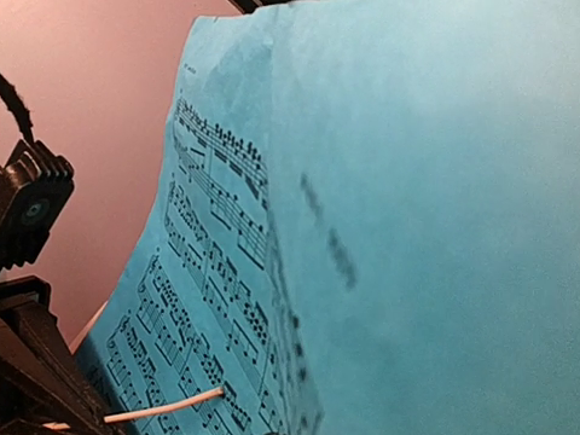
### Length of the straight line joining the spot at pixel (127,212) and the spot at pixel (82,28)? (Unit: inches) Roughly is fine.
11 in

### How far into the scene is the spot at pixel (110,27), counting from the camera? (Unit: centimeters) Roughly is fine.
51 cm

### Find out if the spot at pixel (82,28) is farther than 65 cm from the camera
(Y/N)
N

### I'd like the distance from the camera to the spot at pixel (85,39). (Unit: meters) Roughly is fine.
0.49 m

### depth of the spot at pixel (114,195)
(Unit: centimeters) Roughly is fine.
59 cm

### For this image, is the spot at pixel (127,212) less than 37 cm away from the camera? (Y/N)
N

